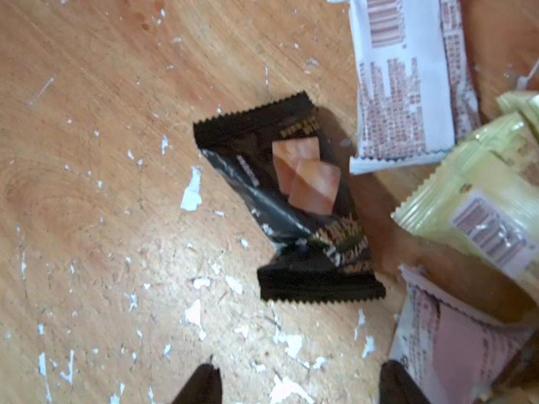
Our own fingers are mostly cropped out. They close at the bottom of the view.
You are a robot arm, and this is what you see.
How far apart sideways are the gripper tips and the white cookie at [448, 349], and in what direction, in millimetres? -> Looks like 50 millimetres right.
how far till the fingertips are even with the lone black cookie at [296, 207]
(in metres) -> The lone black cookie at [296, 207] is 0.040 metres ahead.
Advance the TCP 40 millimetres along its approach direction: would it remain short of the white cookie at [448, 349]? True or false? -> False.
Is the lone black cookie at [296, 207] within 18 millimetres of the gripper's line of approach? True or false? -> False.
